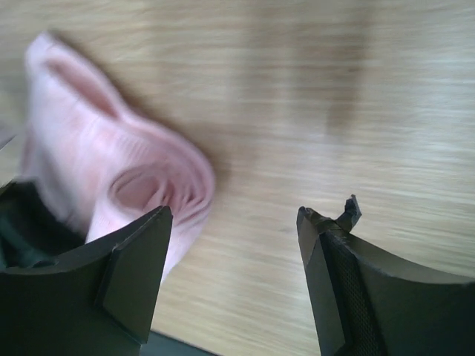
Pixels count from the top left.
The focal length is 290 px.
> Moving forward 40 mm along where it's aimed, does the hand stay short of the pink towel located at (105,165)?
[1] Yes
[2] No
1
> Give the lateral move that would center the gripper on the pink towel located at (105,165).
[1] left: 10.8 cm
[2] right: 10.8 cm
1
